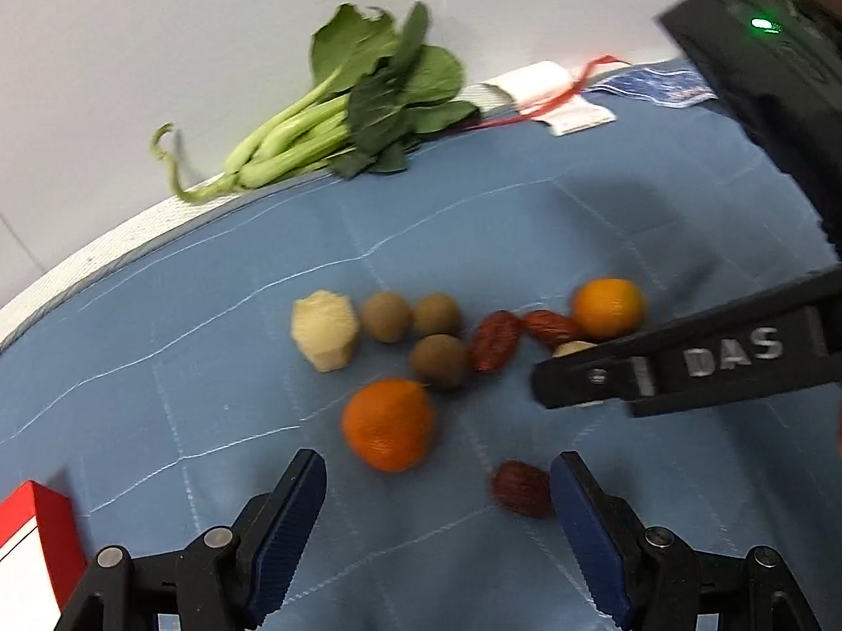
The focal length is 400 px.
From the image, the width of the orange at (x=390, y=419) is estimated at 1.3 inches.
The camera depth at the orange at (x=390, y=419) is 5.5 inches.
